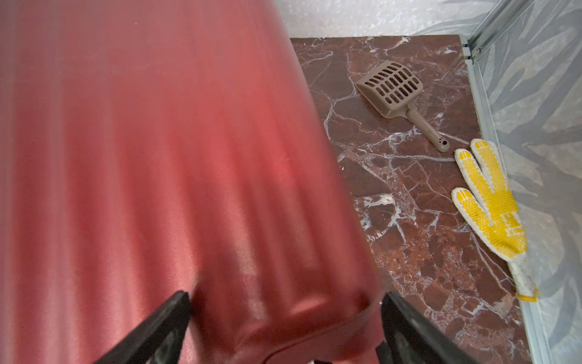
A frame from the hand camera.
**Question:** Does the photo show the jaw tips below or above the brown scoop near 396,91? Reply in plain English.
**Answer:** In the photo, the jaw tips are below the brown scoop near 396,91.

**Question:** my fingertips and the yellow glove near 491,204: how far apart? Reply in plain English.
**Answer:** 15.8 inches.

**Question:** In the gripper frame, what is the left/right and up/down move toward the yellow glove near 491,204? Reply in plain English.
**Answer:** Move the gripper 12.9 inches right and 3.4 inches down.

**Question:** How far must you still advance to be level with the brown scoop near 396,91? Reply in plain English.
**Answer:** 13.2 inches ahead.

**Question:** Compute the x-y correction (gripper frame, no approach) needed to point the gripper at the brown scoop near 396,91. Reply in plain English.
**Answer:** To line the gripper up with the brown scoop near 396,91 in its own frame, it should move 7.8 inches right and 2.5 inches up.

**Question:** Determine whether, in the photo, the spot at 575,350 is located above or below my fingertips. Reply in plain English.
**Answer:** In the photo, the spot at 575,350 is below the fingertips.

